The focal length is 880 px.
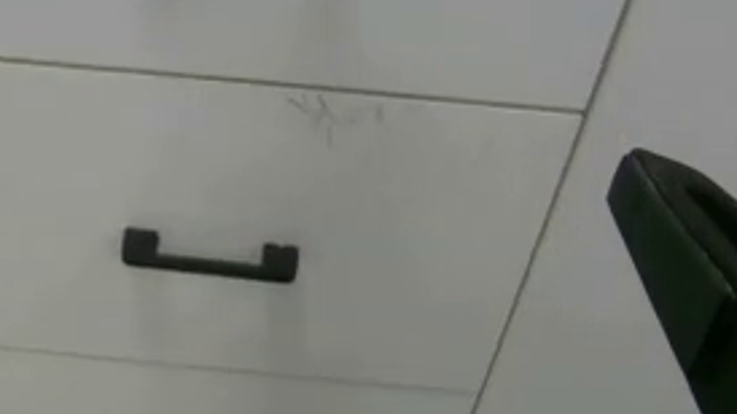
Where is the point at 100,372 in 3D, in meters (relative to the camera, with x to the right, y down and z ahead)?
(-0.175, 0.109, 0.553)

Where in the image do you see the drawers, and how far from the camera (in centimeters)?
[229, 254], 50.3 centimeters

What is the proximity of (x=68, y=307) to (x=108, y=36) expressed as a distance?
0.611 feet

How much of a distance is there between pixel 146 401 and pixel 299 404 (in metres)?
0.103

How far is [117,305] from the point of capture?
0.522 meters

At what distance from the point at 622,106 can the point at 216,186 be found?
21.2 centimetres

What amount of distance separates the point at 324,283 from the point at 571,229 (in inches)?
5.57

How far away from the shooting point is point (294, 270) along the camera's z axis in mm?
496

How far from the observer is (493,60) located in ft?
1.461

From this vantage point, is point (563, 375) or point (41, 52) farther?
point (563, 375)

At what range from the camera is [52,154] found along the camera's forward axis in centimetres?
45.7

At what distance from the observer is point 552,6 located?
0.431 meters

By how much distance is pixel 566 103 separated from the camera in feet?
1.518

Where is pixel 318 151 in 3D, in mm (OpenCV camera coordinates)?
(-28, -29, 469)

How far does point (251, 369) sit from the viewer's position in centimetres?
56.0

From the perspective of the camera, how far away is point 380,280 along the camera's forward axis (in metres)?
0.522

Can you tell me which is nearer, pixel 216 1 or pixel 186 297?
pixel 216 1
